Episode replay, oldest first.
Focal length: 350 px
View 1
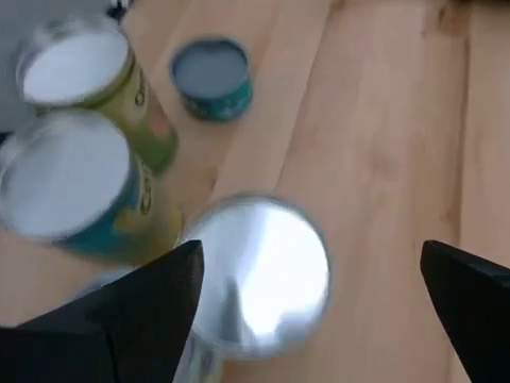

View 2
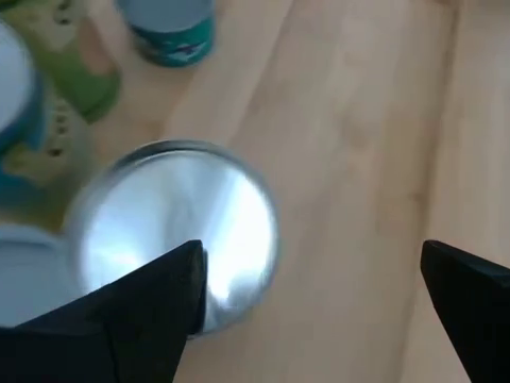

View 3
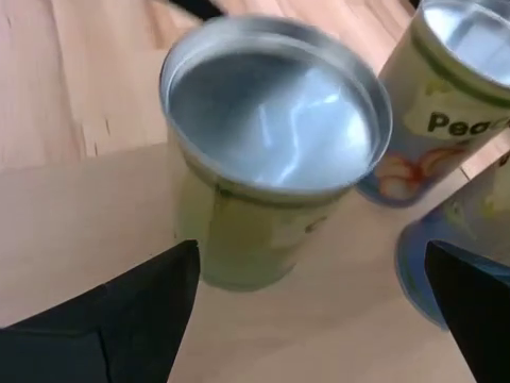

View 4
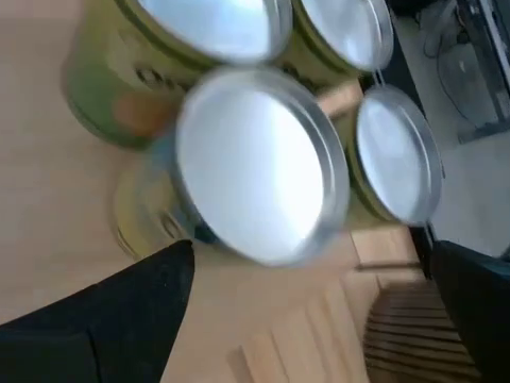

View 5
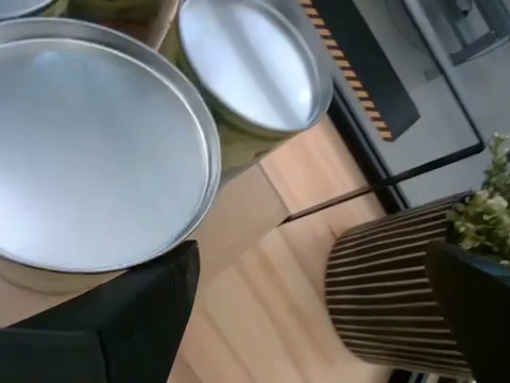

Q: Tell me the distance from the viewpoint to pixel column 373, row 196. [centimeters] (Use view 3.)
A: 20.0 cm
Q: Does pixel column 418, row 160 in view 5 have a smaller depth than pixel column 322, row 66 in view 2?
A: nope
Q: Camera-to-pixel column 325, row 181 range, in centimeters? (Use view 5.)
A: 33.3 cm
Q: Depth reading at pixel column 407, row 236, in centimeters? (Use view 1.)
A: 23.8 cm
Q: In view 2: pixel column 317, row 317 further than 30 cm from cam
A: nope
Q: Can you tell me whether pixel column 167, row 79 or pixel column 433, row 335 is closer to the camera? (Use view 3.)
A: pixel column 167, row 79
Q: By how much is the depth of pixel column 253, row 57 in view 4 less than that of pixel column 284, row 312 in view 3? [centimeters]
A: 4.3 cm
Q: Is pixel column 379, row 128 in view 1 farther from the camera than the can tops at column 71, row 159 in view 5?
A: yep
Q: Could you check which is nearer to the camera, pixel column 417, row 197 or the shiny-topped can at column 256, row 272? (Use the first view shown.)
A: the shiny-topped can at column 256, row 272
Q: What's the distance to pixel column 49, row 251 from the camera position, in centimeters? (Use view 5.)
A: 8.0 cm
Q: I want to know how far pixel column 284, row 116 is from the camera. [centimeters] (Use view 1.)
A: 29.2 cm
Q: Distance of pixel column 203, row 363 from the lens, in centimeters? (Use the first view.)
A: 21.6 cm
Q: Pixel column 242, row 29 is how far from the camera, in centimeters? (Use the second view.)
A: 27.0 cm
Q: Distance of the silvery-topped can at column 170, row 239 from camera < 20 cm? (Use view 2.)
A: yep
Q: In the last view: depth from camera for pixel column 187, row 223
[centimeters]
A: 9.8 cm
